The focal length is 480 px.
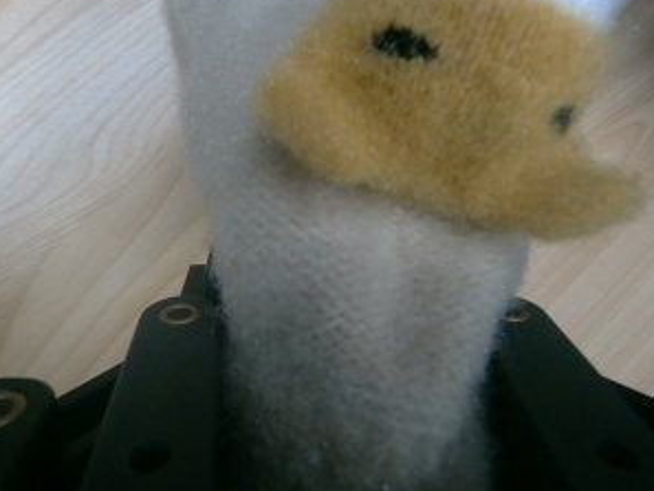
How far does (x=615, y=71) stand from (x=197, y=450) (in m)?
0.325

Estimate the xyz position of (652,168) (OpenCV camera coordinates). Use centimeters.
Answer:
(18.7, -4.4, 29.4)

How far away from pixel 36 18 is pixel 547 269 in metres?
0.273

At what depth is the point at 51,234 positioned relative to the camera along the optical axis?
18.9cm

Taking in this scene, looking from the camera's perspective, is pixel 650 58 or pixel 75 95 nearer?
pixel 75 95

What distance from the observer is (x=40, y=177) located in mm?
190

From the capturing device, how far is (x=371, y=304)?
0.212 feet

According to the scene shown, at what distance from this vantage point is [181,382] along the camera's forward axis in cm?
6.2

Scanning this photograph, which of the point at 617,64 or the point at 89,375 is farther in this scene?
the point at 617,64

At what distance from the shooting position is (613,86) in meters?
0.291

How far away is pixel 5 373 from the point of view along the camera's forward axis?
18.0cm

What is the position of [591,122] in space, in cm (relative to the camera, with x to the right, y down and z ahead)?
(14.7, -6.9, 28.3)

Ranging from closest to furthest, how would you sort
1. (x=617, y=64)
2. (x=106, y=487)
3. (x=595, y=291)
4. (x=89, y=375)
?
1. (x=106, y=487)
2. (x=89, y=375)
3. (x=595, y=291)
4. (x=617, y=64)

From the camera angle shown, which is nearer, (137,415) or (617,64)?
(137,415)

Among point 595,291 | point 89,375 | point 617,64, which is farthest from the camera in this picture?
point 617,64

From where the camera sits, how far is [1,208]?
18.4 centimetres

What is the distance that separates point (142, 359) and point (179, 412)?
13 millimetres

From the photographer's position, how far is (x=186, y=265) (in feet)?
0.675

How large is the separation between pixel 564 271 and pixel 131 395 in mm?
257

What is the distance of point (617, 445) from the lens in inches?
2.18

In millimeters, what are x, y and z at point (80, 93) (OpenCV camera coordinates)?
(-107, -66, 197)

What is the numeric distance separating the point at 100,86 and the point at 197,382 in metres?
0.183

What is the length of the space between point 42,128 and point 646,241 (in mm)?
318
